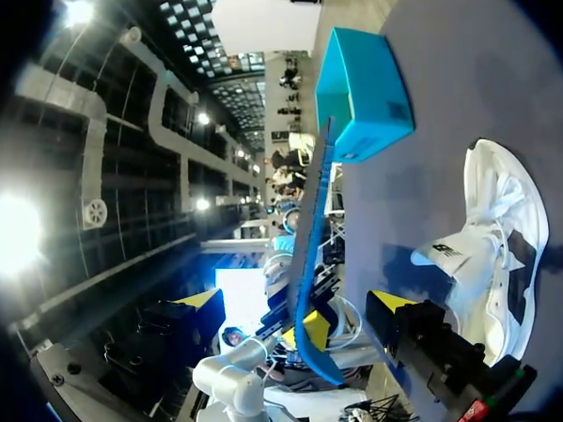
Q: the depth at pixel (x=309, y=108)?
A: 590.1 centimeters
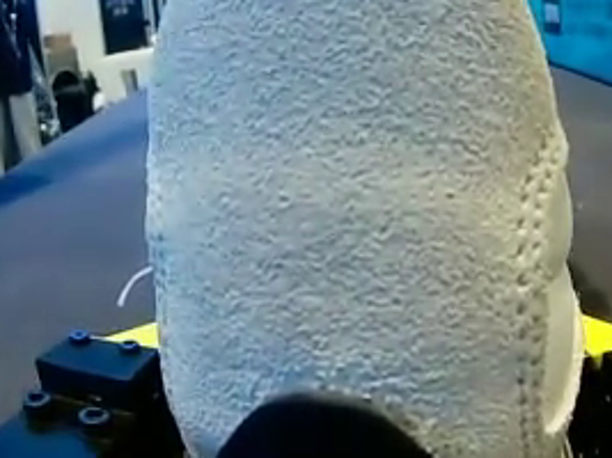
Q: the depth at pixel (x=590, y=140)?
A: 29.5 centimeters
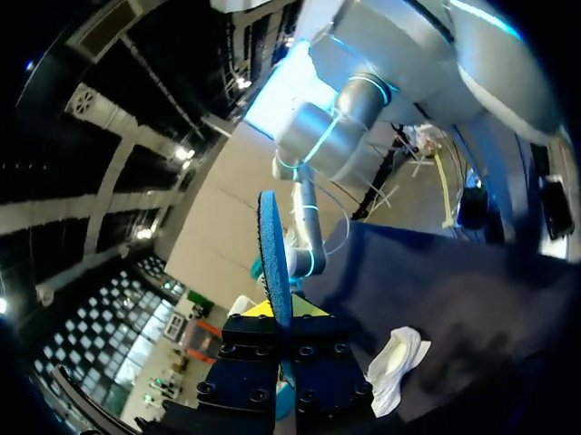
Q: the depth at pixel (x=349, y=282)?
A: 75.1 centimeters
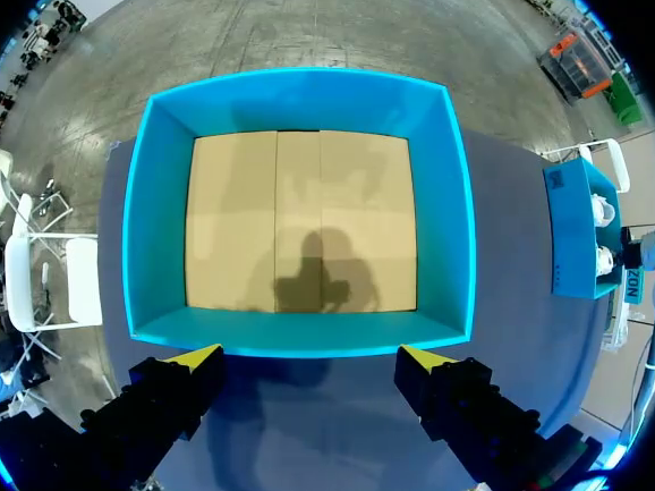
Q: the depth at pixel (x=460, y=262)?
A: 23.0 centimeters
